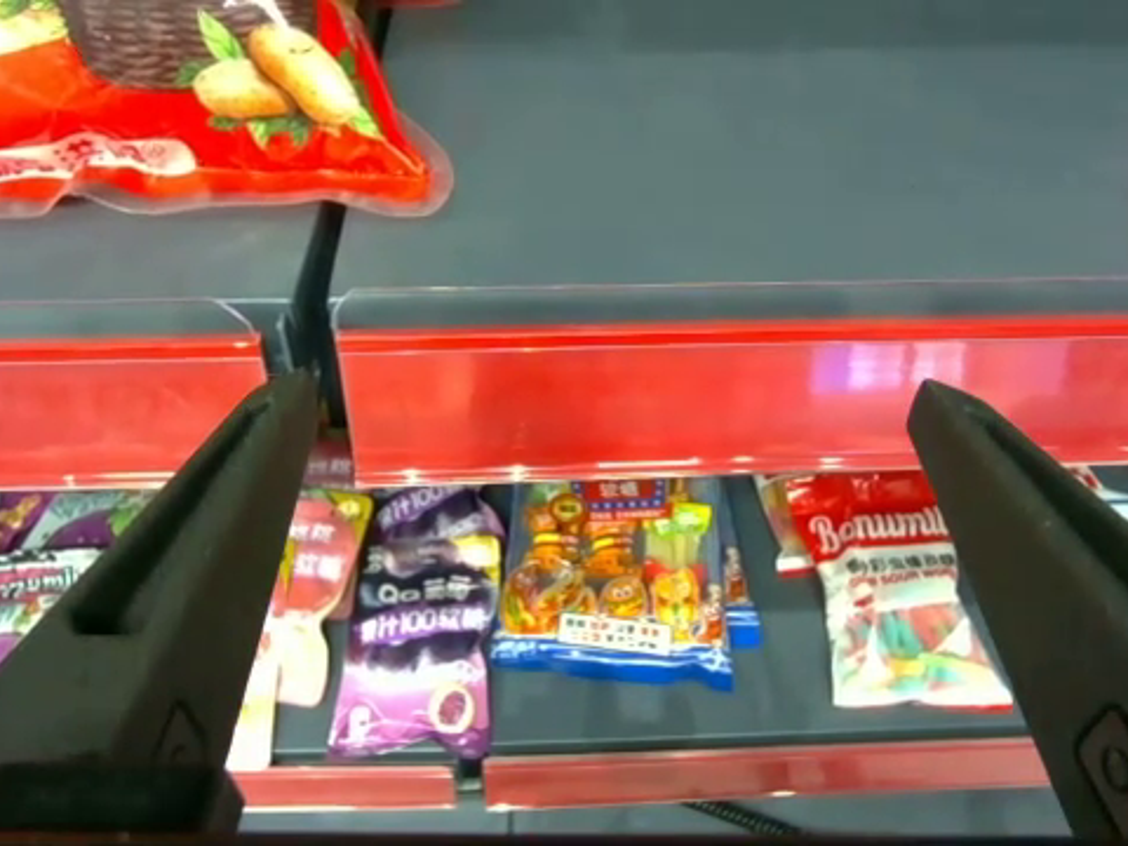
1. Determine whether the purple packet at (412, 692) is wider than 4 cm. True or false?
True
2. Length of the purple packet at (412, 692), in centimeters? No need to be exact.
Best guess, 13 cm.
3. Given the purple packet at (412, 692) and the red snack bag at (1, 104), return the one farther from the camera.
The purple packet.
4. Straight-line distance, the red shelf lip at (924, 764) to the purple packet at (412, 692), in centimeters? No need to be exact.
Just about 32 cm.
